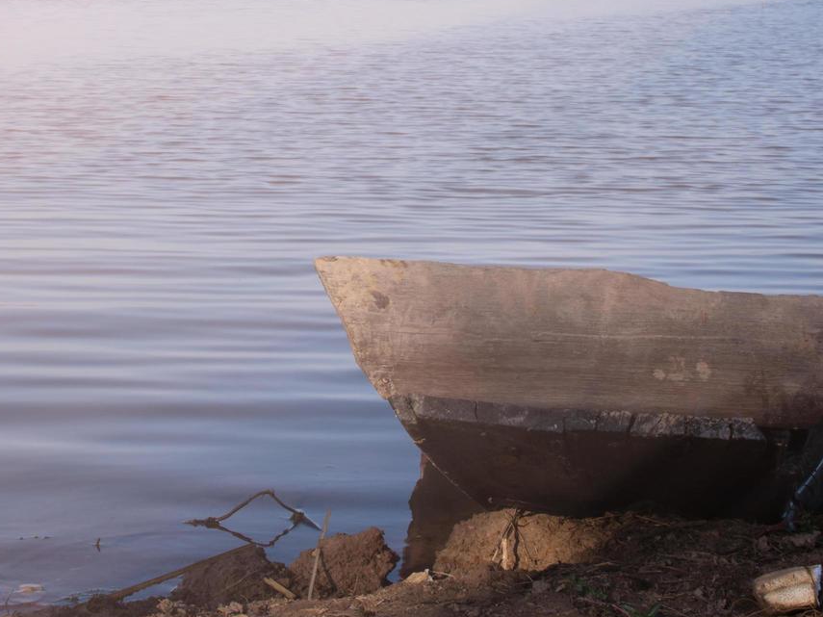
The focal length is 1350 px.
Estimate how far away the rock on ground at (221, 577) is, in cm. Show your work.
Opposite edges: (171, 593), (287, 573)
Actual span ~ 29.0 cm
Span in the image = sqrt((287 - 171)**2 + (593 - 573)**2) = 118 px
Depth = focal length * actual span / span in the image = 1350 * 29.0 / 118 = 331.8 cm
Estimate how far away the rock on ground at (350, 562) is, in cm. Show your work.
Opposite edges: (289, 575), (398, 556)
Actual span ~ 28.1 cm
Span in the image = sqrt((398 - 289)**2 + (575 - 556)**2) = 111 px
Depth = focal length * actual span / span in the image = 1350 * 28.1 / 111 = 341.8 cm
